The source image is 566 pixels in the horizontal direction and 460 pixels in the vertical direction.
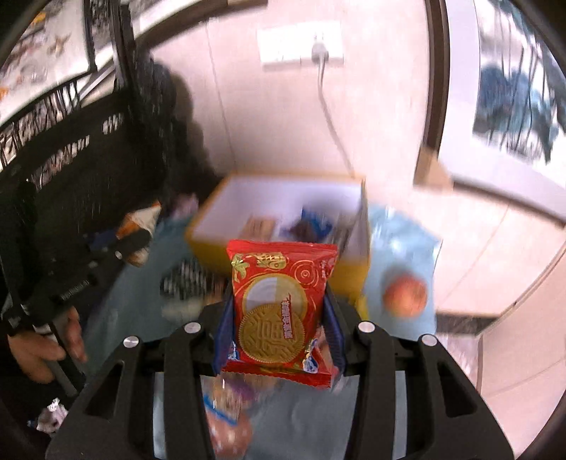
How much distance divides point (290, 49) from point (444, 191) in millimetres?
470

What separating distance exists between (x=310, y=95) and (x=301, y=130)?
0.089 m

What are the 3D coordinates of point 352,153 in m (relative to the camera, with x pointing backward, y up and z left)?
(-0.448, 0.176, -0.163)

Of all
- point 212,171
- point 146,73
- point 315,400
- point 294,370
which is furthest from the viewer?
point 212,171

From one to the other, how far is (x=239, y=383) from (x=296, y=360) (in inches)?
9.84

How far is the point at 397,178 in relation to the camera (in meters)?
0.446

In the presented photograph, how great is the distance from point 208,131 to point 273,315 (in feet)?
1.868

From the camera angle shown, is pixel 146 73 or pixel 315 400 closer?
pixel 315 400

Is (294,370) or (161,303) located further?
(161,303)

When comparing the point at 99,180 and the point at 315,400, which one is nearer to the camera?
the point at 315,400

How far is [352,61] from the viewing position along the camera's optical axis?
30.4 centimetres

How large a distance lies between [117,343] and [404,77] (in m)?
0.805

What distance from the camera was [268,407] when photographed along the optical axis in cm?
25.3

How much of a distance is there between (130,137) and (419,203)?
0.767 m

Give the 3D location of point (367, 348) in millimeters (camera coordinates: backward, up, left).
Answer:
(-66, -42, -31)

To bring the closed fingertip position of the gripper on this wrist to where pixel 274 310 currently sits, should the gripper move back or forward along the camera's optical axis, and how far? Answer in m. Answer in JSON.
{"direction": "back", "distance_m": 0.029}

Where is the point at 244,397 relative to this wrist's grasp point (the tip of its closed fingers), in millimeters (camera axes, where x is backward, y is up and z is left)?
(-124, -212, 55)

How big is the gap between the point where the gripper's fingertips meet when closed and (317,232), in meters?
0.351

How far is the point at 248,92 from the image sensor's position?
421mm

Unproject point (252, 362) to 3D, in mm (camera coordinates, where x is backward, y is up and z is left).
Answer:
(-97, -67, 14)

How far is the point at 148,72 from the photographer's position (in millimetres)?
346

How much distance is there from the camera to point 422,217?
0.486 metres

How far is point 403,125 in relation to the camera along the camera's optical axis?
35.7 cm

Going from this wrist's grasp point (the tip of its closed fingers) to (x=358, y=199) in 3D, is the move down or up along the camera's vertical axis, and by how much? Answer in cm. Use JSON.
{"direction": "up", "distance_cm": 10.9}

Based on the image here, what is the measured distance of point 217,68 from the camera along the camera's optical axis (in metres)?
0.390

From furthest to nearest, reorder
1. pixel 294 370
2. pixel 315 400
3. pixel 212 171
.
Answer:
pixel 212 171
pixel 315 400
pixel 294 370

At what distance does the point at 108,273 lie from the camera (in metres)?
0.123
